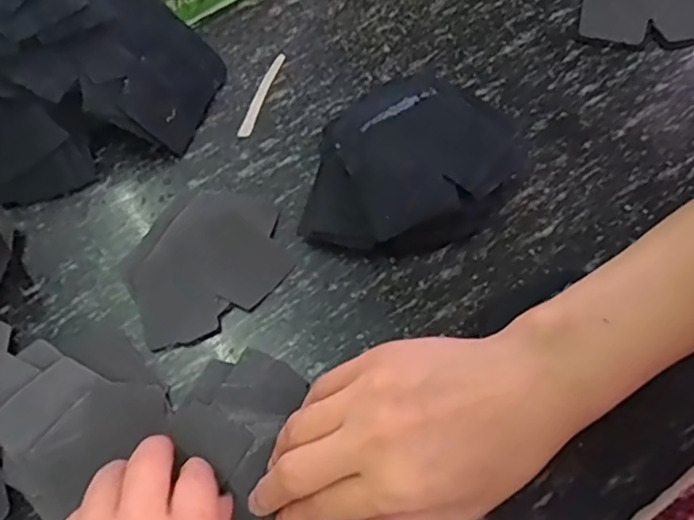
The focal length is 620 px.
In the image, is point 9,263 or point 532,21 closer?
point 9,263

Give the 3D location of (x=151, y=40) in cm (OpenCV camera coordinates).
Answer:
(-11.9, -13.3, 37.7)

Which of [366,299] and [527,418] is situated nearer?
[527,418]

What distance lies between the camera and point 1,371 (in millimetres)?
327

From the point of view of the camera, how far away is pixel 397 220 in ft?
1.093

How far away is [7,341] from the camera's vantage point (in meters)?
0.336

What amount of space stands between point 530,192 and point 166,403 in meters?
0.238

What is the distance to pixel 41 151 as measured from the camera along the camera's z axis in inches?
14.32

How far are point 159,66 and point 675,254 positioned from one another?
11.81 inches

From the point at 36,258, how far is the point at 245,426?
16.2 centimetres

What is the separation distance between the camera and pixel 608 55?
40.1cm

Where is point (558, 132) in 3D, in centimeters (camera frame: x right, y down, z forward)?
(13.1, -7.8, 38.2)

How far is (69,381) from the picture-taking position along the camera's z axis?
32.5 centimetres

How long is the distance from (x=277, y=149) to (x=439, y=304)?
0.139 m

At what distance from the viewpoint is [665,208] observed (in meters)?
0.364

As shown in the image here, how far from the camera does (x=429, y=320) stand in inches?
13.41

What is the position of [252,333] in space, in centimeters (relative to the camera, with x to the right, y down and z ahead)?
(-5.2, 4.0, 33.9)

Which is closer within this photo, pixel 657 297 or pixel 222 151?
pixel 657 297

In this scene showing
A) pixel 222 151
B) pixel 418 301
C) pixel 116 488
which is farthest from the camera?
pixel 222 151

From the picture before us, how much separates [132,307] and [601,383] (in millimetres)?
243

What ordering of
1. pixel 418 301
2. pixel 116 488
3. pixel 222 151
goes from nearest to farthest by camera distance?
pixel 116 488, pixel 418 301, pixel 222 151

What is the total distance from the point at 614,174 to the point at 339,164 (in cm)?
16.5

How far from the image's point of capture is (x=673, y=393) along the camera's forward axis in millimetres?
326
